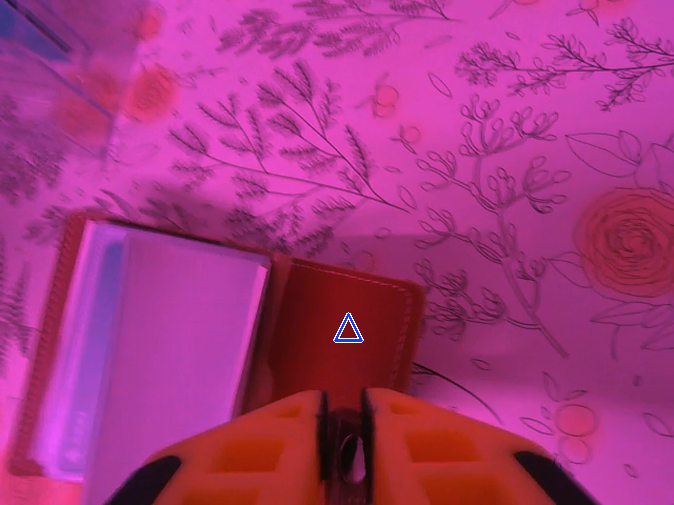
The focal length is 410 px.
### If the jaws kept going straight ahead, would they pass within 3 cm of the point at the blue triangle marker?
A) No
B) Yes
B

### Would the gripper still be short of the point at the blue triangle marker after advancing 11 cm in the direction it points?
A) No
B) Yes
A

